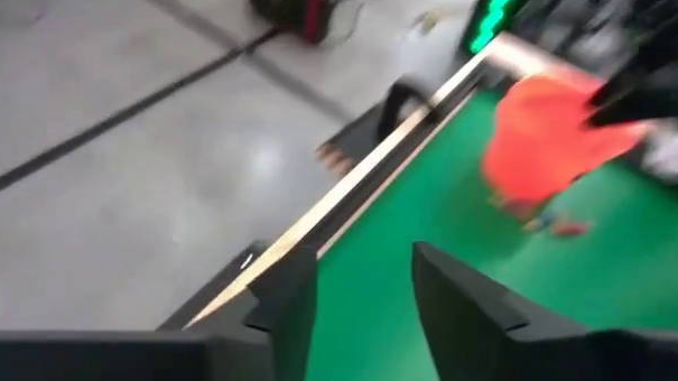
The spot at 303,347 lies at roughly 0.08 metres from the camera.
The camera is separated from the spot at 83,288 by 1.19 metres.
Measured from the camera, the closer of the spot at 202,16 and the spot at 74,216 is the spot at 74,216.
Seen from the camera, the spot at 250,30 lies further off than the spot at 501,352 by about 2.08 metres.
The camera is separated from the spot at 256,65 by 1.96 metres.
